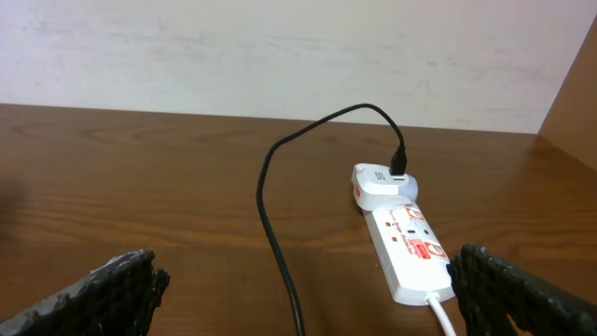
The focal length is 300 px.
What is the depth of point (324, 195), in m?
0.404
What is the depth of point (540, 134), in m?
0.631
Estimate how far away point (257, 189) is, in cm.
40.6
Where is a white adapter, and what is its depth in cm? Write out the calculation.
Pixel: (411, 253)
Edges: (377, 165), (429, 301)
Apparent size = sqrt((429 - 377)**2 + (301 - 165)**2) = 146 px
Actual size ~ 15.4 cm
Distance from the camera = focal length * actual size / apparent size = 300 * 15.4 / 146 = 31.6 cm
